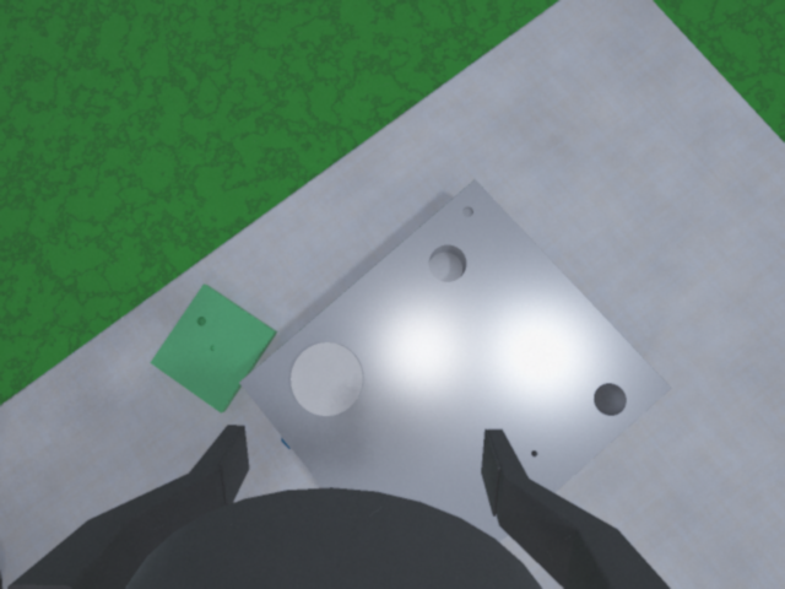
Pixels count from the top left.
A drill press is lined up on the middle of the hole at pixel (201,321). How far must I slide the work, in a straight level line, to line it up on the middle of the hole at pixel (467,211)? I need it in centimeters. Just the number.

23

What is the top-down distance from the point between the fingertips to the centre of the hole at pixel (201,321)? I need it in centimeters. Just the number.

17

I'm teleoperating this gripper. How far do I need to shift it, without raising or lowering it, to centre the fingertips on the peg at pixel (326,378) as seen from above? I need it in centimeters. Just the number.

4

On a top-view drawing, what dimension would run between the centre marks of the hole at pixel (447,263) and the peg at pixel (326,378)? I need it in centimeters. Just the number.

11

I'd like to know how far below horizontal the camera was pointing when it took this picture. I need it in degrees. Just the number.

83

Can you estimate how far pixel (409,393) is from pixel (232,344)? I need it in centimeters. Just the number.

16

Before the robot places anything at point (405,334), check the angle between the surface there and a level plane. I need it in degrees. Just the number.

0

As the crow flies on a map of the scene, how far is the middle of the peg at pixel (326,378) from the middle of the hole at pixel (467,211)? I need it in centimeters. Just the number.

15

